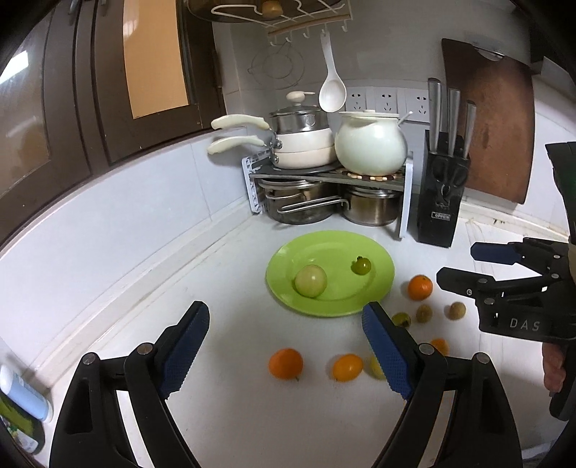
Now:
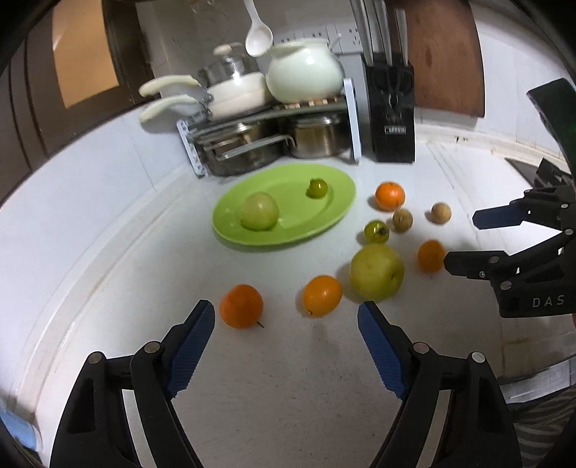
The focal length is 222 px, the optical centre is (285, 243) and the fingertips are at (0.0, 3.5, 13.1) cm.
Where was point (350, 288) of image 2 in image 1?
[368, 365]
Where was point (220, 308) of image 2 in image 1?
[269, 361]
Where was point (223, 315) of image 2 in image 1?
[270, 367]
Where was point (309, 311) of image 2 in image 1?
[335, 377]
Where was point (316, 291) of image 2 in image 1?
[344, 365]
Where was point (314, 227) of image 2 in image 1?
[353, 307]
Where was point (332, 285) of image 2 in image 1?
[356, 362]
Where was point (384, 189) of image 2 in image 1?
[416, 282]
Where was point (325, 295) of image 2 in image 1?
[350, 369]
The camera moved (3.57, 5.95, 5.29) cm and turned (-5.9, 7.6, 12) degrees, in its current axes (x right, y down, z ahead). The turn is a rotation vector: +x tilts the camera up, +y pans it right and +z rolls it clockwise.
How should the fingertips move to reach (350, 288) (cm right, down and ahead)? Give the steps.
In image 1: (368, 365)
Lens distortion: too large to triangulate
Depth ≈ 20.5 cm
Right of the camera ≈ 6.2 cm
Down from the camera ≈ 4.3 cm
From the fingertips = (right, down, depth) − fingertips = (6.2, 4.3, 20.5) − (0.0, 3.5, 13.1) = (6.2, 0.8, 7.4) cm
Between the fingers? no
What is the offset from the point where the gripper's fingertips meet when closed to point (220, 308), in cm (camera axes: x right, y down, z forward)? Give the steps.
In image 1: (269, 361)
Lens distortion: too large to triangulate
Depth ≈ 18.3 cm
Right of the camera ≈ -5.7 cm
Down from the camera ≈ 5.6 cm
From the fingertips = (right, down, depth) − fingertips = (-5.7, 5.6, 18.3) − (0.0, 3.5, 13.1) = (-5.7, 2.1, 5.2) cm
Between the fingers? no
